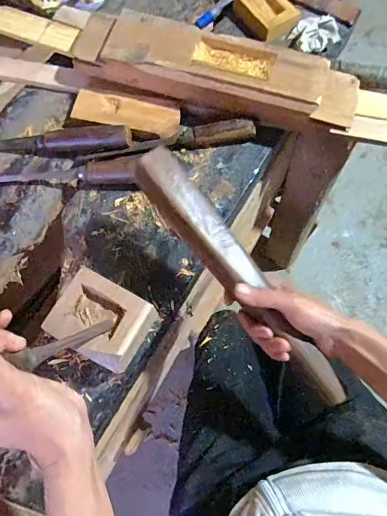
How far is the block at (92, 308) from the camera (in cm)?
44.6
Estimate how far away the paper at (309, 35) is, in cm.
59.8
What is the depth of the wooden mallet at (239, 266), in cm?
40.3
